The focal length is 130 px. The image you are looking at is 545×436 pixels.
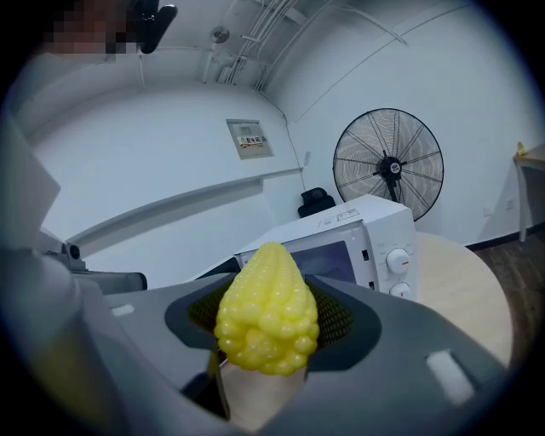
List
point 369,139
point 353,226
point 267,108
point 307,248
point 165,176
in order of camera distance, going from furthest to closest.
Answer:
point 267,108
point 165,176
point 369,139
point 307,248
point 353,226

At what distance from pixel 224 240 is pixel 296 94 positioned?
2011 millimetres

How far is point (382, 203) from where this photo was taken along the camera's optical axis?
225 mm

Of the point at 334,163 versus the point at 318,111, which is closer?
the point at 334,163

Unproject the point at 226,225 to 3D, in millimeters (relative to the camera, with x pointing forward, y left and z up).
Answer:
(1130, 427, -107)

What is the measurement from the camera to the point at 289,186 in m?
1.49

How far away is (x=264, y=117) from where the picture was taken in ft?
4.86

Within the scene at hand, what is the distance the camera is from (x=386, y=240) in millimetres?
166

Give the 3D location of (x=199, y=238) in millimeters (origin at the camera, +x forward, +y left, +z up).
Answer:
(990, 618, -214)

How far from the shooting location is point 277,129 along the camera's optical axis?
1552 mm

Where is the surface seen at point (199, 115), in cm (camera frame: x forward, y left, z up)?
(102.8, 75.5, 101.3)

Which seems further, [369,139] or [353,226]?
[369,139]

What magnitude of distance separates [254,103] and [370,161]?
5.461ft

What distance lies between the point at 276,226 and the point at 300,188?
57.4 centimetres

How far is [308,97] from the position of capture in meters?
1.27

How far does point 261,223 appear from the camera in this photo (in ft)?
4.32

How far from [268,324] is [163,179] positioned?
1.17m

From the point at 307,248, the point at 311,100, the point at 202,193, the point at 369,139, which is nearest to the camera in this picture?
the point at 307,248

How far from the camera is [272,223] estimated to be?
1.38m

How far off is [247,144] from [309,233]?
4.468ft

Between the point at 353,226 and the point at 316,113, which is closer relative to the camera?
the point at 353,226

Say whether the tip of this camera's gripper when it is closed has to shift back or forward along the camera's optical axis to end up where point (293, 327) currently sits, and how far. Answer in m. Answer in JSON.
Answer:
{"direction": "back", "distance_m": 0.051}

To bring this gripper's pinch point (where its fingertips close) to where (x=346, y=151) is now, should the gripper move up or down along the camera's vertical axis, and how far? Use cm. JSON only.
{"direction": "up", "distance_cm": 46.5}

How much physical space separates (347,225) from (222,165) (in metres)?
1.14

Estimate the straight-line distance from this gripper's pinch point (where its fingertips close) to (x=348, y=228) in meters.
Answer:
0.19

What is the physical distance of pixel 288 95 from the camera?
1.45 meters

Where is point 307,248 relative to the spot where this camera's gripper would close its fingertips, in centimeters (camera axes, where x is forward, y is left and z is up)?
(16.1, -8.2, -2.2)
